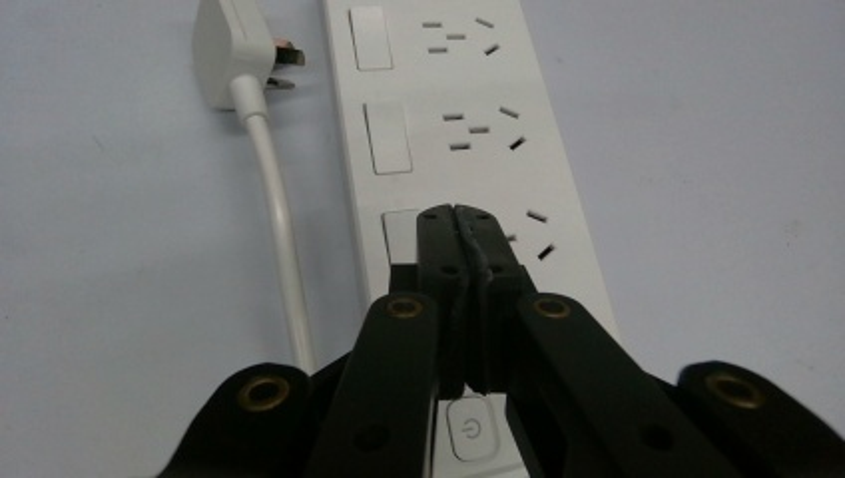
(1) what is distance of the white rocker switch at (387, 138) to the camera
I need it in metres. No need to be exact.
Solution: I'd say 0.16 m.
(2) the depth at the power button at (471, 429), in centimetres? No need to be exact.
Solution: About 13 cm from the camera.
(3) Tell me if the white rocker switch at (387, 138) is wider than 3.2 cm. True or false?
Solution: false
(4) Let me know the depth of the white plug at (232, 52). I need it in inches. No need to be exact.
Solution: Approximately 6 in.
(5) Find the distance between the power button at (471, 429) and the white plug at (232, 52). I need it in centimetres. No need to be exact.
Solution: My estimate is 15 cm.
